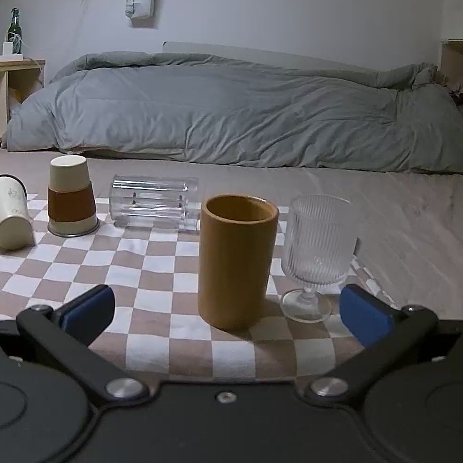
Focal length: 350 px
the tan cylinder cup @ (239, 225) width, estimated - 6.5 centimetres
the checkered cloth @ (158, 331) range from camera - 31.7 centimetres
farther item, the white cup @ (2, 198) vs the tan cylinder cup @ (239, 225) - the white cup
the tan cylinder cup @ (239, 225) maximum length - 13.4 centimetres
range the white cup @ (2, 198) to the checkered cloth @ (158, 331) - 30.2 centimetres
